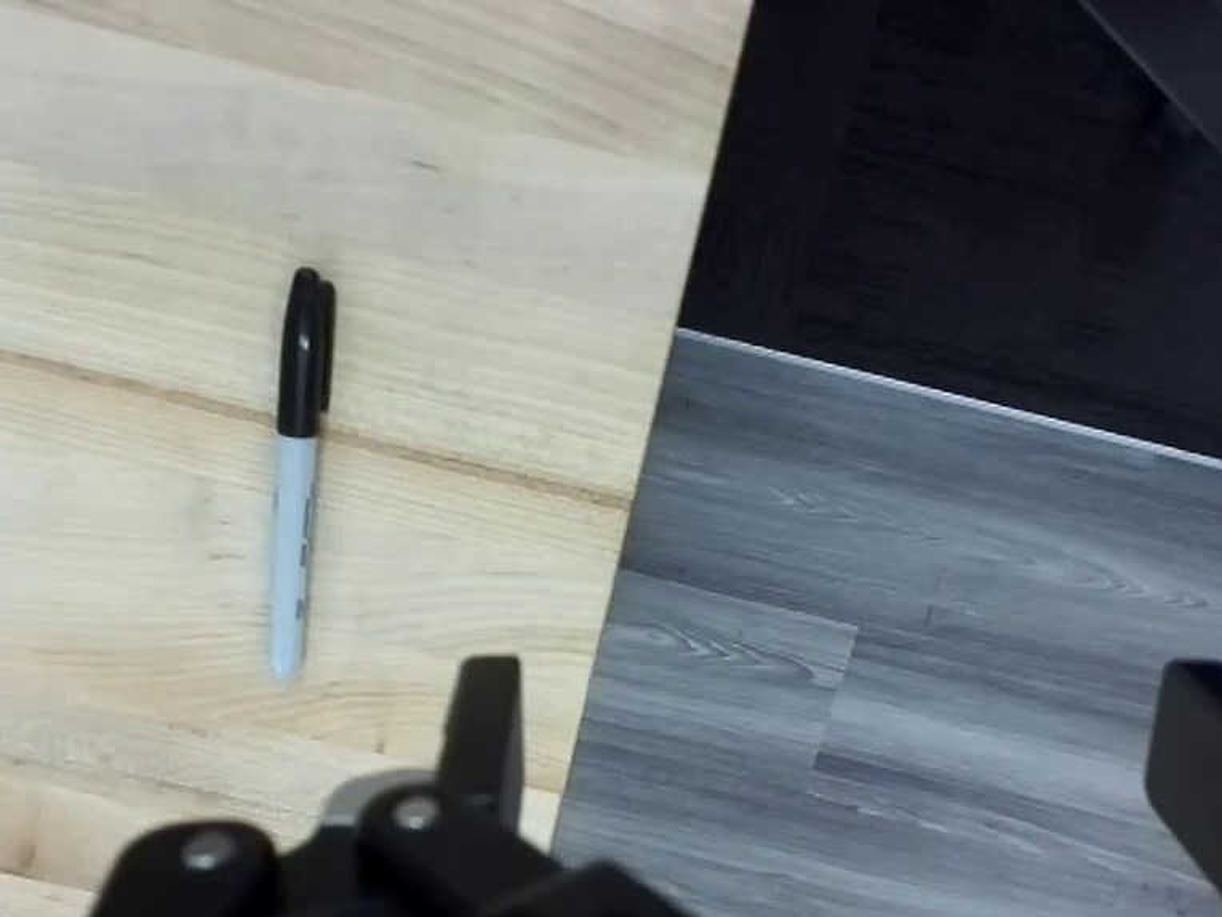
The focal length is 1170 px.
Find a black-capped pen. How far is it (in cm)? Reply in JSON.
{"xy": [293, 480], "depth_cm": 36.9}
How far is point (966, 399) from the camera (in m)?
1.247
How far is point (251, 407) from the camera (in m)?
0.372
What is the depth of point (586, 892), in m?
0.095
